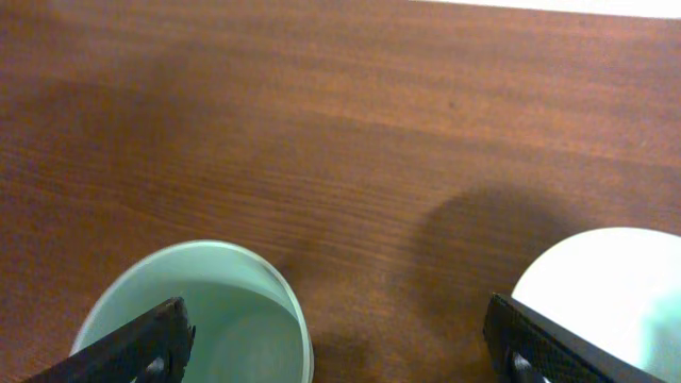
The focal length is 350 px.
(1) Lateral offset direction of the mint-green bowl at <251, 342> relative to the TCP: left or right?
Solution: left
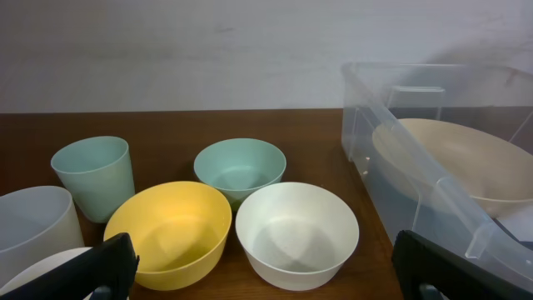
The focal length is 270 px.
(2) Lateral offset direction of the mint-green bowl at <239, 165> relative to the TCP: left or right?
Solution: left
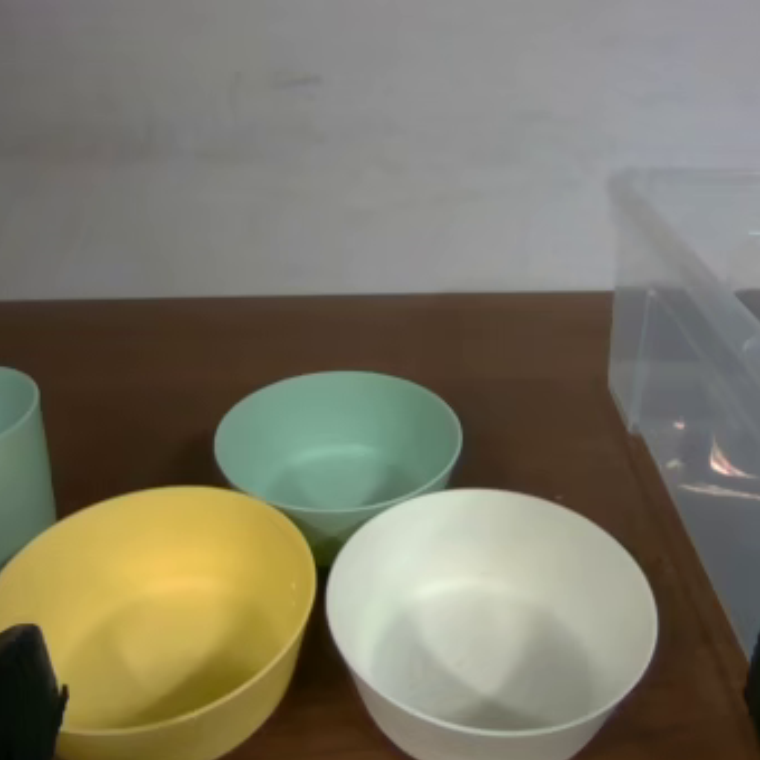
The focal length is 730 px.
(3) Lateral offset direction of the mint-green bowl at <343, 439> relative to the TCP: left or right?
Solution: left
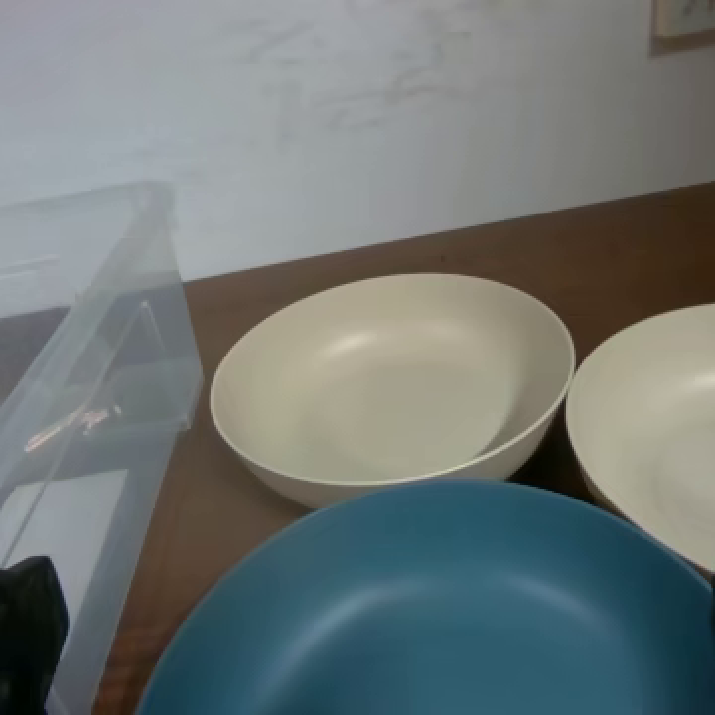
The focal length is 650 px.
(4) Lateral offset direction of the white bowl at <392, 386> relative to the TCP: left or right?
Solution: right
